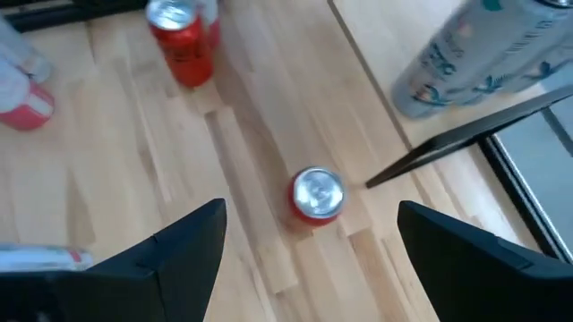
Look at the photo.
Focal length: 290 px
Q: Should a gripper that must stay clear of the red can seen at column 317, row 191 avoid moving right from the tall silver printed beverage can seen at column 494, row 27, as seen by the camera?
A: no
Q: If the tall silver printed beverage can seen at column 494, row 27 and the red can seen at column 317, row 191 were swept leftward together in the camera's view, which of the tall silver printed beverage can seen at column 494, row 27 or the red can seen at column 317, row 191 would be at the back, liable to be bumped from behind?
A: the tall silver printed beverage can
Q: Taking image rows numbered from the top, is the row of the tall silver printed beverage can seen at column 494, row 27 minus the row of the red can seen at column 317, row 191 negative or positive?
A: negative
